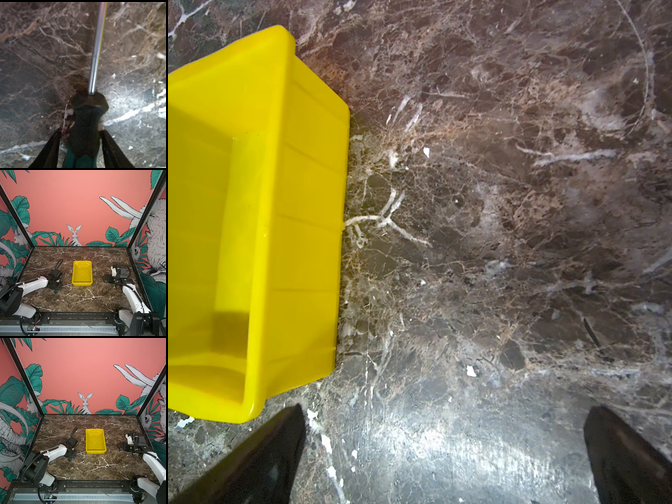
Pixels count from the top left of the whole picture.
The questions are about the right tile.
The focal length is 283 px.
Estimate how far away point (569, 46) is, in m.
0.187
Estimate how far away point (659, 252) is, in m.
0.158
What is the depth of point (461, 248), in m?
0.201
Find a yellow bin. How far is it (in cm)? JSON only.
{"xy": [217, 218], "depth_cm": 28.0}
